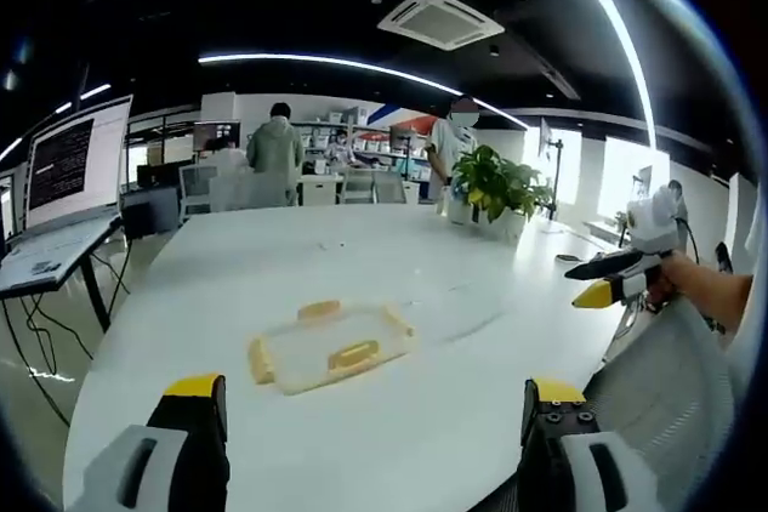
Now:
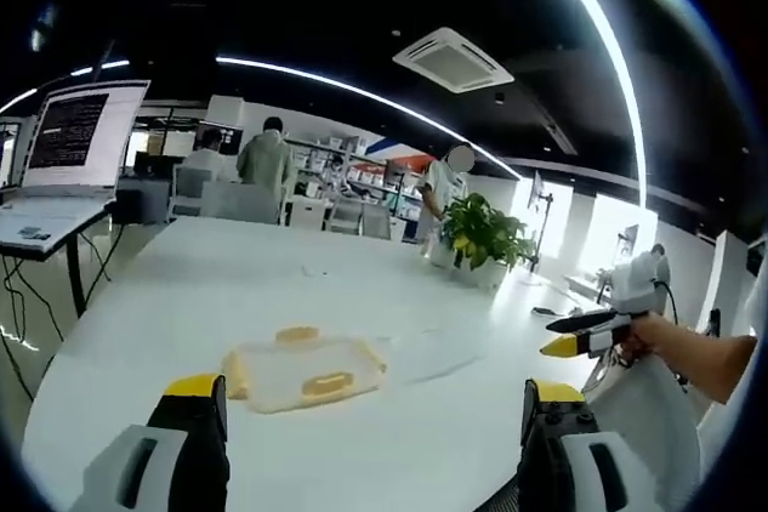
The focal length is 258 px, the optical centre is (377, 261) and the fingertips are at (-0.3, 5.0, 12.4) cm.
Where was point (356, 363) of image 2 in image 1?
[380, 330]
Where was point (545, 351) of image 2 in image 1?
[577, 303]
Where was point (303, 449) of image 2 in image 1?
[333, 425]
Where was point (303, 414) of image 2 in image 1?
[331, 389]
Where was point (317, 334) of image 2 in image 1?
[338, 307]
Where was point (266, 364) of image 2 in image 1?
[290, 345]
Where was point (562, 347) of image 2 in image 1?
[595, 297]
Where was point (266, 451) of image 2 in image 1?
[295, 432]
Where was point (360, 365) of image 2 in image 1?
[386, 332]
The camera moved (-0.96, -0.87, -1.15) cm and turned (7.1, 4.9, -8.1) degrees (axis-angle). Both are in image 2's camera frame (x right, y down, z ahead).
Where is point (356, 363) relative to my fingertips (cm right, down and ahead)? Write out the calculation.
Same point in image 1: (380, 330)
Lens distortion: too large to triangulate
Depth by eye ~ 33.5 cm
Right of the camera ~ -2.9 cm
Down from the camera ~ 14.1 cm
From the fingertips = (right, down, depth) - fingertips = (-2.9, 14.1, 33.5) - (-0.3, 5.0, 12.4) = (-2.6, 9.1, 21.1) cm
Would closing now pinch that exact spot? no
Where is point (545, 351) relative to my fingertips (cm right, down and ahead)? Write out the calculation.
Same point in image 1: (577, 303)
Lens distortion: too large to triangulate
Depth by eye ~ 24.8 cm
Right of the camera ~ 20.3 cm
Down from the camera ~ 10.9 cm
From the fingertips = (right, down, depth) - fingertips = (20.3, 10.9, 24.8) - (-0.3, 5.0, 12.4) = (20.6, 5.9, 12.4) cm
Would closing now pinch that exact spot? no
